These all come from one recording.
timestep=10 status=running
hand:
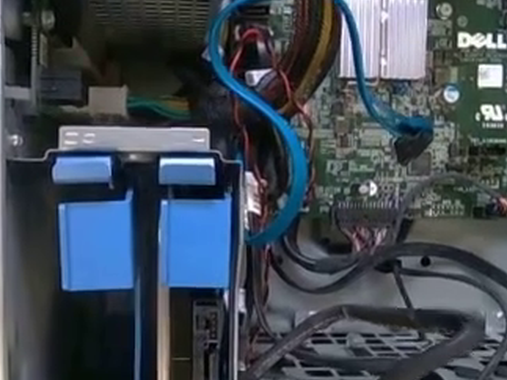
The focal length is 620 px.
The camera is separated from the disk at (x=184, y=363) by 18.7 centimeters.
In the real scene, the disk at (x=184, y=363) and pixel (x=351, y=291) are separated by 16.9 centimeters, point to point.
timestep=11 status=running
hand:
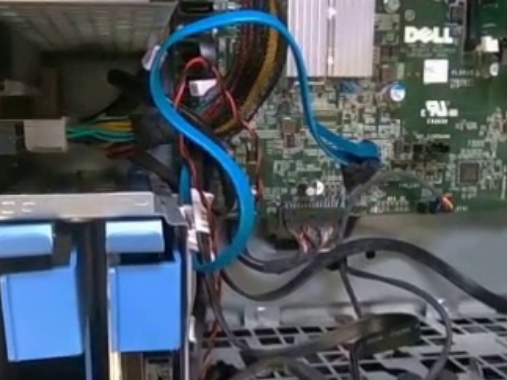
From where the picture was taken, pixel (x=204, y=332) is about 26.7 centimeters away.
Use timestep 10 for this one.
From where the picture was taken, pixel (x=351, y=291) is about 34.0 centimeters away.
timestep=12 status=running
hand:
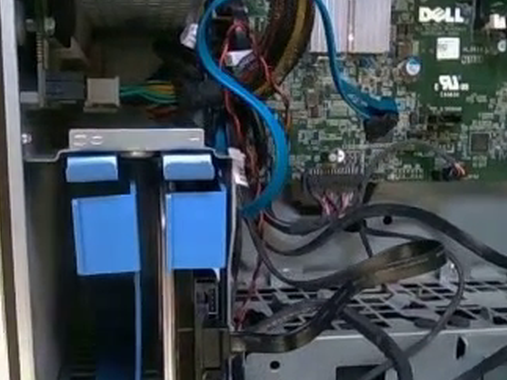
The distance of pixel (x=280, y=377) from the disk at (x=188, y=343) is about 7.8 centimeters.
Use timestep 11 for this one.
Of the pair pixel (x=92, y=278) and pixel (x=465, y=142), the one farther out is pixel (x=465, y=142).
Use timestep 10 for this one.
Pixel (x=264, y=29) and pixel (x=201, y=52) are 3.1 centimeters apart.
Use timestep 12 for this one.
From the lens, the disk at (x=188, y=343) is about 21.6 centimeters away.
